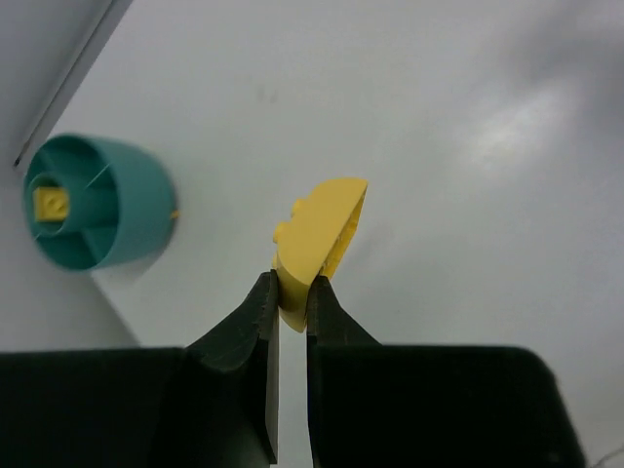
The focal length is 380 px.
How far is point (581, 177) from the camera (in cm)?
31.7
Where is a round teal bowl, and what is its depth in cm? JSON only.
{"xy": [122, 180], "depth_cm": 38.1}
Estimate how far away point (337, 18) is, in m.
0.38
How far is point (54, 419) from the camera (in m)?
0.03
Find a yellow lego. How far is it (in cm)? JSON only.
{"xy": [313, 243], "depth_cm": 13.5}
